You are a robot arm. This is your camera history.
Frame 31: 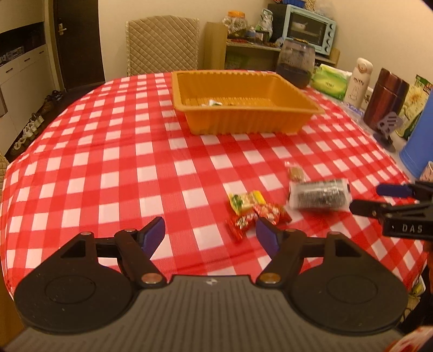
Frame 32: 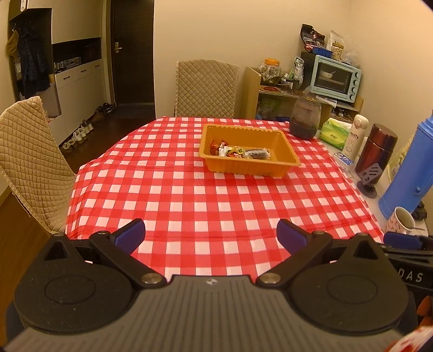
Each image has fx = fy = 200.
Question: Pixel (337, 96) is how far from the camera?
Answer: 1244 millimetres, roughly.

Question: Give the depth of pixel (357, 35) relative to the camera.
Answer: About 1010 millimetres.

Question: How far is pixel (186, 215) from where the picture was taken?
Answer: 427 millimetres from the camera.

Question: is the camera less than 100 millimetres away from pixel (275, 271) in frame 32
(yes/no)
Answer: Yes.

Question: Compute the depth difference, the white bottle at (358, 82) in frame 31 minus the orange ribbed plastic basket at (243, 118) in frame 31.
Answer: The white bottle at (358, 82) in frame 31 is 145 millimetres farther back.

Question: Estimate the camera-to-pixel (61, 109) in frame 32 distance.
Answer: That's 1771 millimetres.

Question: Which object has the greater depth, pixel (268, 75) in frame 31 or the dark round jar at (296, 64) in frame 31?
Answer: That's the dark round jar at (296, 64) in frame 31.

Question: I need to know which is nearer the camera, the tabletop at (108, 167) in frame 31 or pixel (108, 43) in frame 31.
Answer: The tabletop at (108, 167) in frame 31 is nearer.

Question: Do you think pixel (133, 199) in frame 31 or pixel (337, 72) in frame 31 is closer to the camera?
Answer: It's pixel (133, 199) in frame 31.

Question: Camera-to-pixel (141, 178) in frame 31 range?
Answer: About 263 millimetres from the camera.

